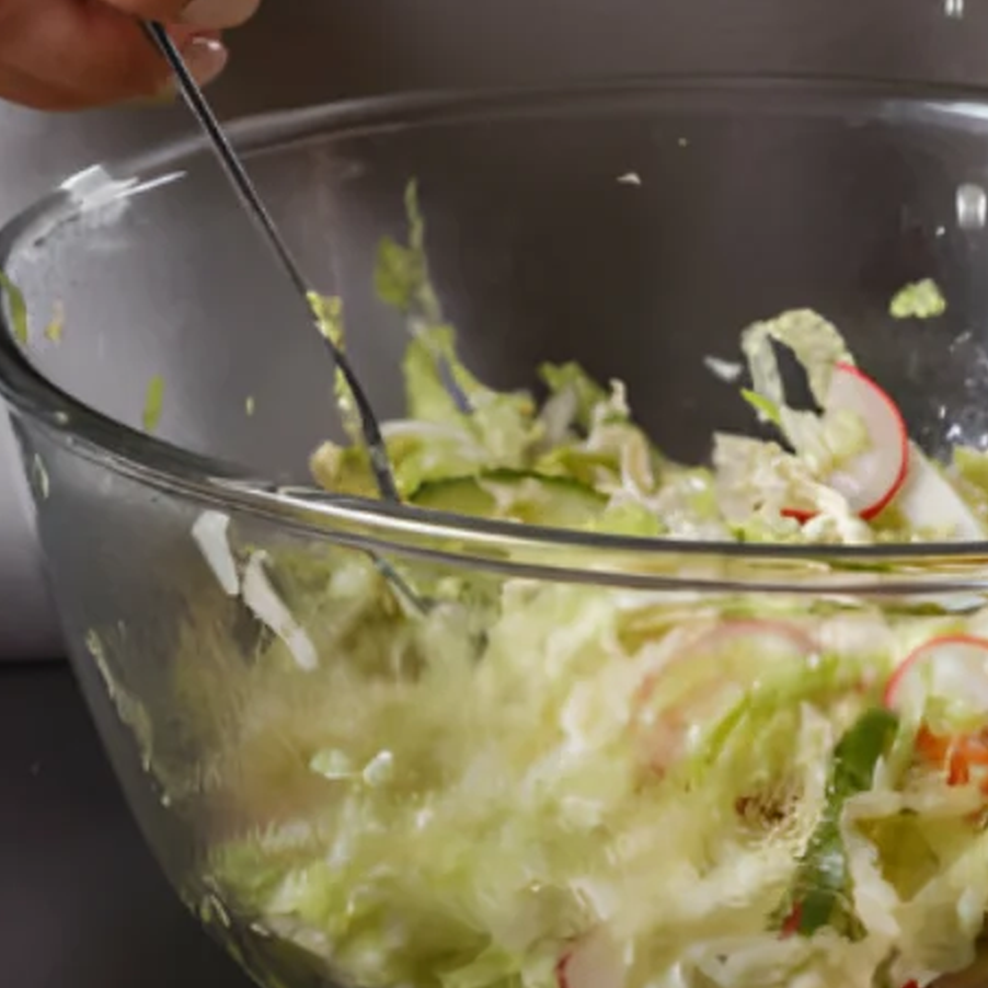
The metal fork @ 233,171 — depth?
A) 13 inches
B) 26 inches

B

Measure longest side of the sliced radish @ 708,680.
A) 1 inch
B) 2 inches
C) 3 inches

A

